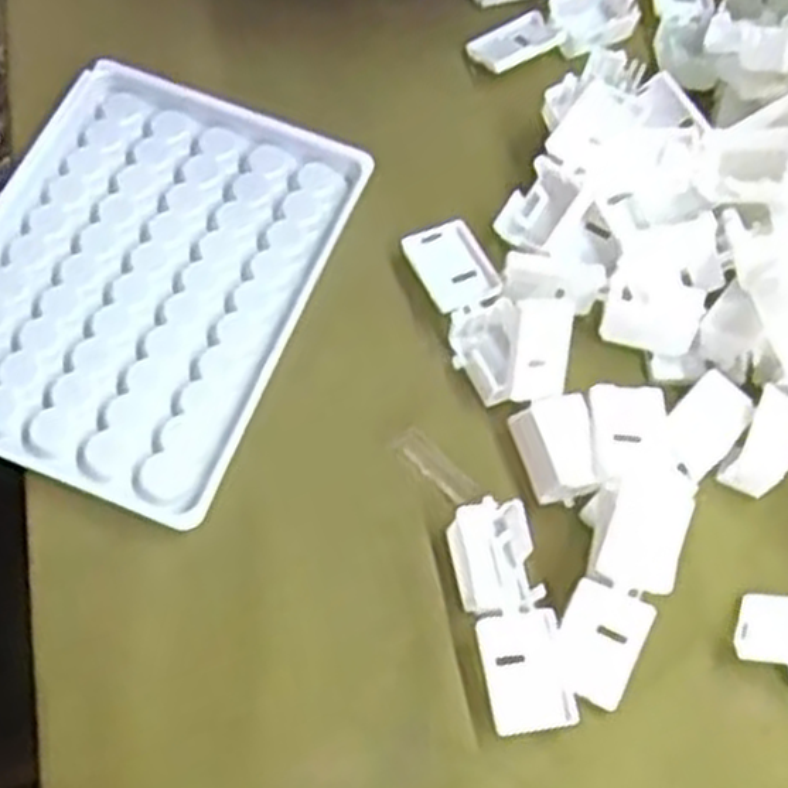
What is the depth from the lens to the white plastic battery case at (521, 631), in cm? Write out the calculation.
Edges: (479, 501), (541, 733)
Actual size across the view: about 5.8 cm
Size in the image = sqrt((541 - 479)^2 + (733 - 501)^2) = 240 px
Focal length: about 1140 px
Distance from the camera = focal length * actual size / size in the image = 1140 * 5.8 / 240 = 27.6 cm
